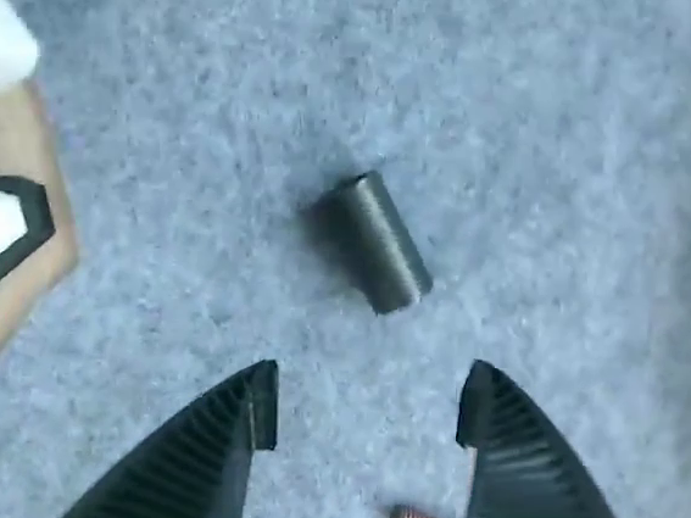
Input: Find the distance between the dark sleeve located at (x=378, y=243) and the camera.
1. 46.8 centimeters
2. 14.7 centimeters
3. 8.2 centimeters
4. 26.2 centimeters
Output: 2.
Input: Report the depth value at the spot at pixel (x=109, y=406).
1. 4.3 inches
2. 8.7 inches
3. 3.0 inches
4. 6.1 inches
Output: 4.
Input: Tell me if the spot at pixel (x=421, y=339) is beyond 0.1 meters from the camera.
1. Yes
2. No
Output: 1.
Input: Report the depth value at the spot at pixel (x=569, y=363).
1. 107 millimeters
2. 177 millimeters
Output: 2.
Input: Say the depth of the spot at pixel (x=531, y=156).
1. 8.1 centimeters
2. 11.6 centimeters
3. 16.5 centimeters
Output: 3.
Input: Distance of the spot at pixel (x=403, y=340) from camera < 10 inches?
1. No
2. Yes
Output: 2.
